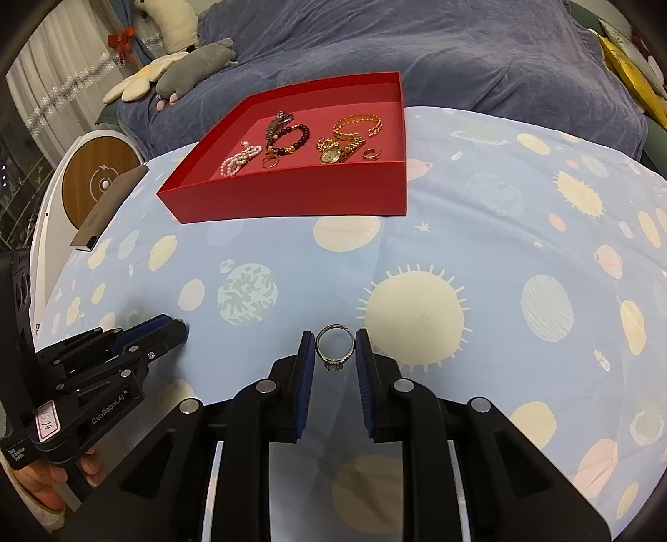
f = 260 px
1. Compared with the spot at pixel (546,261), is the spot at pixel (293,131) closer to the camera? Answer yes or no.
No
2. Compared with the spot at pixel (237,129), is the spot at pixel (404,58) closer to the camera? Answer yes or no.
No
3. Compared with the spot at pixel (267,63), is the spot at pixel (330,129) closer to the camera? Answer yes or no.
Yes
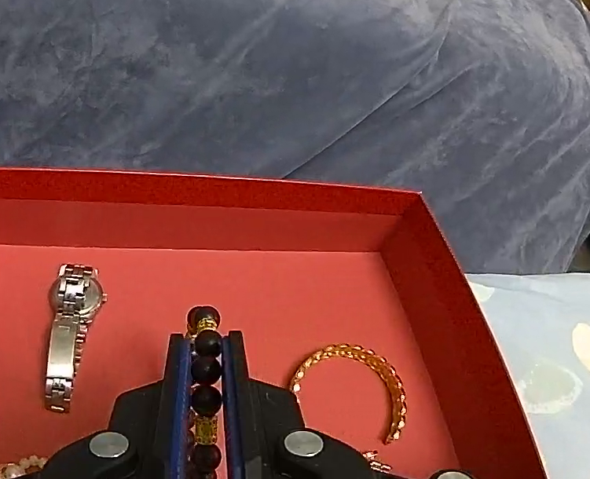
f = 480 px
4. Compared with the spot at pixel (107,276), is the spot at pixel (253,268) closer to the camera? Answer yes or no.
No
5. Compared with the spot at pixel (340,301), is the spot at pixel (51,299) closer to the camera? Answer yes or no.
Yes
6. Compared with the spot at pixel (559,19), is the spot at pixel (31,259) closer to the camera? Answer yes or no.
Yes
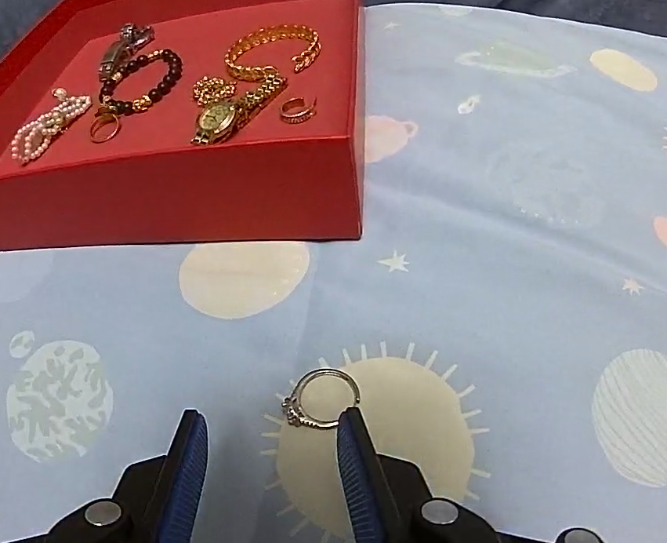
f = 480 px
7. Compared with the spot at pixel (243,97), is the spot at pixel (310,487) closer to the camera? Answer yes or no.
Yes
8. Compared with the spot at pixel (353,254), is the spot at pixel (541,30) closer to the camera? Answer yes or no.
No
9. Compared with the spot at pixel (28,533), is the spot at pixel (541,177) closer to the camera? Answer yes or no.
No
